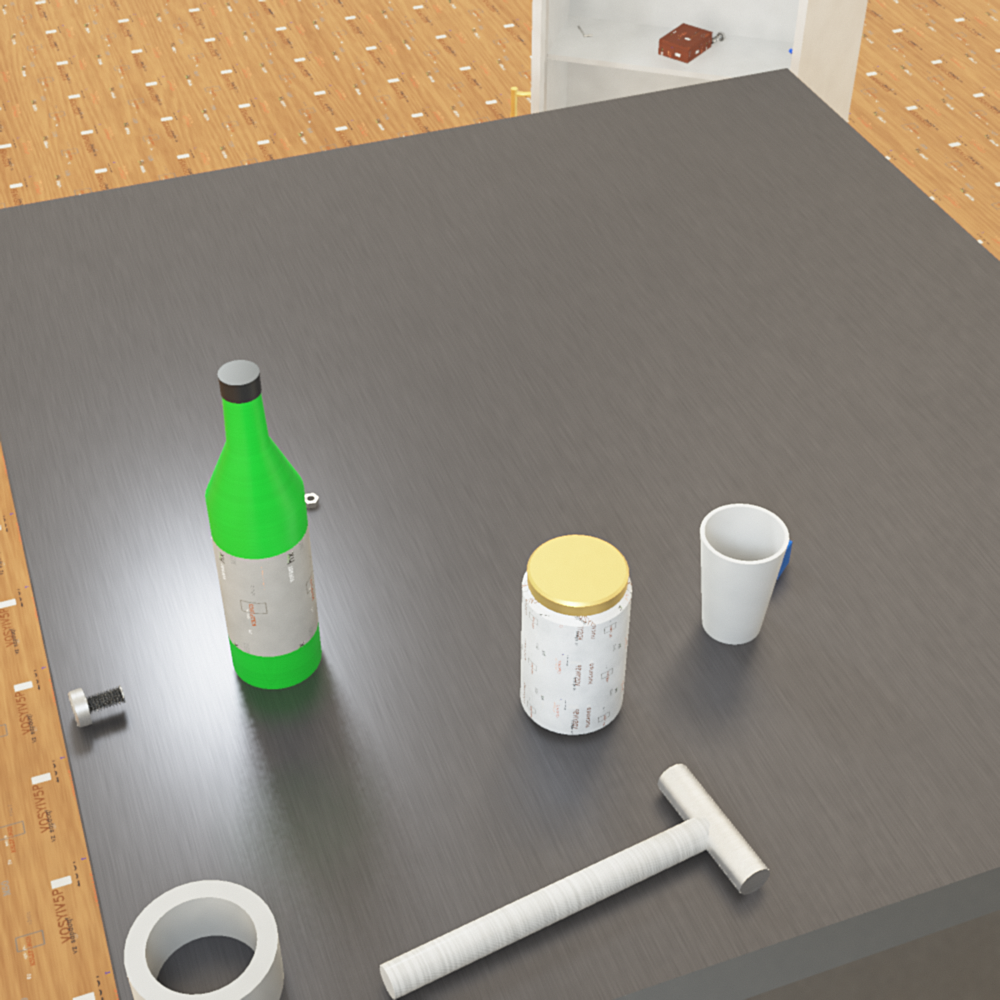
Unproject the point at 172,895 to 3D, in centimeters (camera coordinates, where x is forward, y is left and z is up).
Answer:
(109.9, 23.0, -27.7)

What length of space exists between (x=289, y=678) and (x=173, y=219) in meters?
0.76

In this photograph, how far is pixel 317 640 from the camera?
1.31m

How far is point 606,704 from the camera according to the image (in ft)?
4.10

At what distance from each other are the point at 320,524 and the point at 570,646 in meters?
0.35

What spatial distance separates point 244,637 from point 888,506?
618mm

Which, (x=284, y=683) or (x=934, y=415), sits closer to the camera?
(x=284, y=683)

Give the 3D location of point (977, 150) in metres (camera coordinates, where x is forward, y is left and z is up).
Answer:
(3.791, -1.155, 0.845)

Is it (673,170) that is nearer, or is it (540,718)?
(540,718)

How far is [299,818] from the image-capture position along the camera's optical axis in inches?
47.51

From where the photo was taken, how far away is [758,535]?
1327mm

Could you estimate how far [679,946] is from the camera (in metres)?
1.12

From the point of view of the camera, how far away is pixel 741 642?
1343 mm

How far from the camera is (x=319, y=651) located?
1.32 meters

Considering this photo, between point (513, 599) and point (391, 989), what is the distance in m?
0.40

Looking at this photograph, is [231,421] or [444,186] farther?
[444,186]

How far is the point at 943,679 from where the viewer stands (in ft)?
4.31

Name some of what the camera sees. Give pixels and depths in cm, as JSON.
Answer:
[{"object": "jar", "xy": [574, 634], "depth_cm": 118.4}, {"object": "bottle", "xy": [261, 543], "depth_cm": 119.4}]
